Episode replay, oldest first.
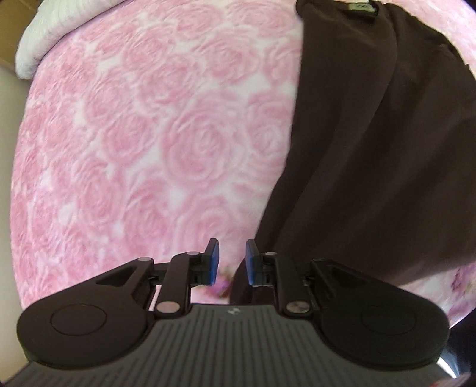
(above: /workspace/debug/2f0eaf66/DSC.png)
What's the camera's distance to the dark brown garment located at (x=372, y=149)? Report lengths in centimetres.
23.2 centimeters
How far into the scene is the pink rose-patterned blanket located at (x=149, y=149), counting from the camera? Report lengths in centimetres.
31.8 centimeters
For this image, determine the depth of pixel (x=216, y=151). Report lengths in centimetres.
29.6 centimeters
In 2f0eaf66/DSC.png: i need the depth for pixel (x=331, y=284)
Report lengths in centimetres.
7.2 centimeters
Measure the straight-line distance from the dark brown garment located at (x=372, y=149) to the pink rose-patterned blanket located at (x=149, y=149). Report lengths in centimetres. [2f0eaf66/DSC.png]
31.3 centimeters
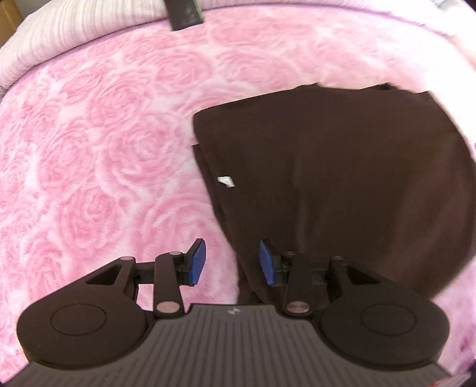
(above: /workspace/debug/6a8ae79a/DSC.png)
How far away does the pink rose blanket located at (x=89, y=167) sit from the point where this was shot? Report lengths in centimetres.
24.4 centimeters
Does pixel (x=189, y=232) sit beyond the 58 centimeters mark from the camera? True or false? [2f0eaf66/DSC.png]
False
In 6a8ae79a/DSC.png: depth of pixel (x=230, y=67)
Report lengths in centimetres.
29.8 centimeters
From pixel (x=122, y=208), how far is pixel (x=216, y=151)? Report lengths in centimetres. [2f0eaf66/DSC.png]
16.9 centimeters
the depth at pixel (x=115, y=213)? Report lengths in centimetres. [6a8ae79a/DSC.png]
22.4 centimeters
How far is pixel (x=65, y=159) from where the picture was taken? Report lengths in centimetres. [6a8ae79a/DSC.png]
24.9 centimeters
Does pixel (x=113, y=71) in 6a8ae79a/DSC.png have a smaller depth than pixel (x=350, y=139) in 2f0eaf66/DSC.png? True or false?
False
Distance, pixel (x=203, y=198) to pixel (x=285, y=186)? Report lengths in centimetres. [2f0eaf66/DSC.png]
10.4 centimeters
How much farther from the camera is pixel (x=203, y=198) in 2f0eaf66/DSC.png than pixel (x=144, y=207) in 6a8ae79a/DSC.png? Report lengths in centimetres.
5.8 centimeters
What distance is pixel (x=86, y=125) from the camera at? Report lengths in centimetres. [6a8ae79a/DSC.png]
26.8 centimeters
